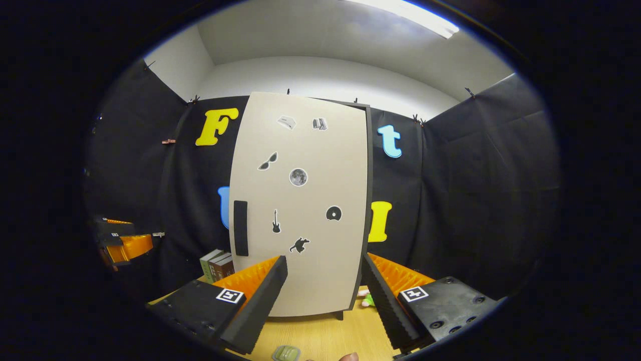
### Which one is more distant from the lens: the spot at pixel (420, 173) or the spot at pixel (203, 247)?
The spot at pixel (420, 173) is the more distant one.

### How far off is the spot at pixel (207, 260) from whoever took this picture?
The spot at pixel (207, 260) sits about 410 millimetres away.

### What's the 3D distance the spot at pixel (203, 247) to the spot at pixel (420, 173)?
I get 1466 millimetres.

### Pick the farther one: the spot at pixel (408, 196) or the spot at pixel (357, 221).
That would be the spot at pixel (408, 196).

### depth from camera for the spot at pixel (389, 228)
The camera is 977 millimetres from the spot at pixel (389, 228).

